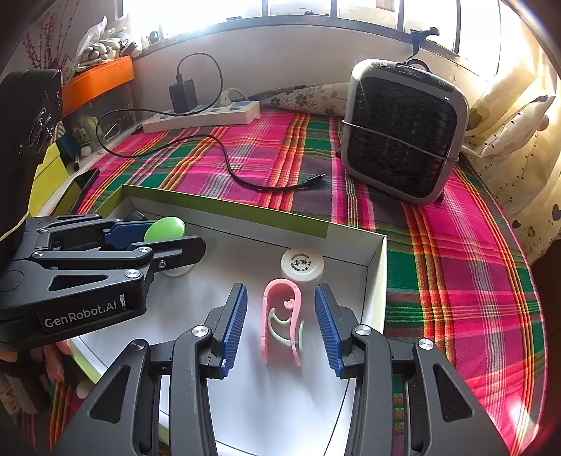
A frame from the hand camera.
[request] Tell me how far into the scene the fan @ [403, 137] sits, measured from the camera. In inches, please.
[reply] 6.0 inches
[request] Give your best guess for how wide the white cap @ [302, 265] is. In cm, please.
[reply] 2.7 centimetres
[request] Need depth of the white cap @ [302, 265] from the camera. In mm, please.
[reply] 129 millimetres
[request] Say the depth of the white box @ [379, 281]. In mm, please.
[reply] 110 millimetres
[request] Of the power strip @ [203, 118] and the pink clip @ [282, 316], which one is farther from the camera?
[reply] the power strip
